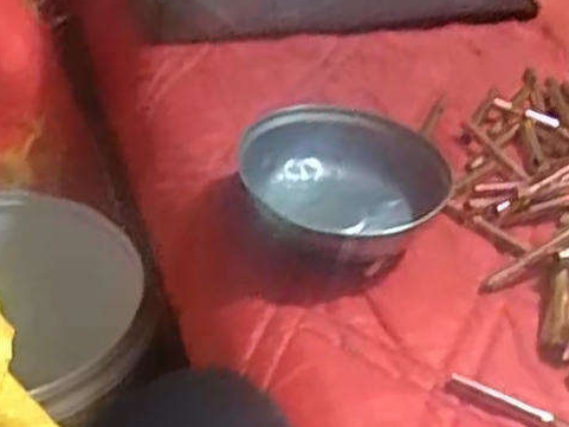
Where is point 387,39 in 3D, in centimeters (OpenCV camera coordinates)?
(9.7, -16.4, 84.4)

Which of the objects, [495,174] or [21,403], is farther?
[495,174]

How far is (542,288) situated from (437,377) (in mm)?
111

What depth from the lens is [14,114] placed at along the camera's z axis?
2.960 feet

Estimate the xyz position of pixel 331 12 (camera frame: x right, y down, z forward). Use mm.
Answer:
(45, -191, 852)

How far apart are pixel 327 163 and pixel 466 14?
31.2 cm

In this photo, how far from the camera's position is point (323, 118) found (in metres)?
0.655

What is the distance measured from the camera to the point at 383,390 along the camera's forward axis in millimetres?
514

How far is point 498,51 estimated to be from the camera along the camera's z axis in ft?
2.819

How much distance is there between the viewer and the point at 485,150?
71.5 centimetres

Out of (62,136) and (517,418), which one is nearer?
(517,418)

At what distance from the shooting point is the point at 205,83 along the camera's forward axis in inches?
30.42

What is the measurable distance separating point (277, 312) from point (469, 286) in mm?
129

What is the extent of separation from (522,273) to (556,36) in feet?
1.240

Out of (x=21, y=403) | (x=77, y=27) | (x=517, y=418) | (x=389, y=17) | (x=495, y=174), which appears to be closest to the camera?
(x=517, y=418)

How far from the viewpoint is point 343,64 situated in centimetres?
81.9

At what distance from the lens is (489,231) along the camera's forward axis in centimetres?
64.1

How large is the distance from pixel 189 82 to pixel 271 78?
71 mm

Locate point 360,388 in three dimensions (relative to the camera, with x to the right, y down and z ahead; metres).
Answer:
(0.043, 0.099, 0.511)

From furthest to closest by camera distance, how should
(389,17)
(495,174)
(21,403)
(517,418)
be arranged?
(389,17), (495,174), (21,403), (517,418)

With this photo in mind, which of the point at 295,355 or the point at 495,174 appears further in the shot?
the point at 495,174

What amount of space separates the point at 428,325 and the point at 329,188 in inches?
6.01

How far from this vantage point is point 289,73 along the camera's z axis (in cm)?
79.0
